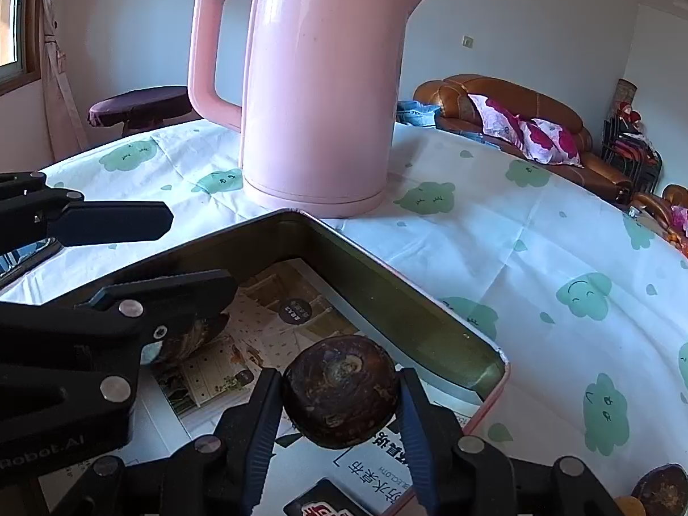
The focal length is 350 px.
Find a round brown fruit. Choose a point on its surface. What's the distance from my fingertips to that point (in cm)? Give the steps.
Where the fingertips would meet: at (338, 383), depth ≈ 12.9 cm
Round brown fruit: at (340, 398), depth ≈ 10.1 cm
Ahead = object depth − fingertip depth = 10.1 − 12.9 = -2.8 cm
Right of the fingertips ≈ 0.0 cm
Down from the fingertips ≈ -0.3 cm
Distance = √(ahead² + right² + down²) = √((-2.8)² + 0.0² + (-0.3)²) = 2.8 cm
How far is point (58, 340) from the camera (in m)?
0.063
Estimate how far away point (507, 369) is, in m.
0.123
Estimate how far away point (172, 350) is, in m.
0.143
